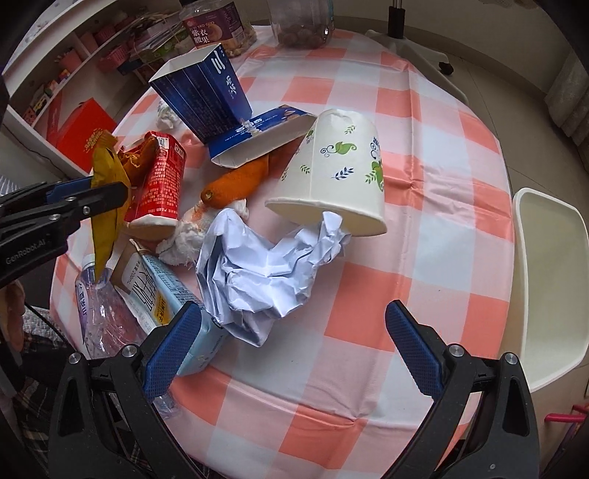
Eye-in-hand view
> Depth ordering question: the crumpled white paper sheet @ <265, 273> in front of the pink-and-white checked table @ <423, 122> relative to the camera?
Yes
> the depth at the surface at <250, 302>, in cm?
10.6
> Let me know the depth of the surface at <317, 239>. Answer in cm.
12.1
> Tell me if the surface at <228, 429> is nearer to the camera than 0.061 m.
No
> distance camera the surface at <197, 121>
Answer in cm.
19.2
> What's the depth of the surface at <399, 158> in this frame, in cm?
18.4
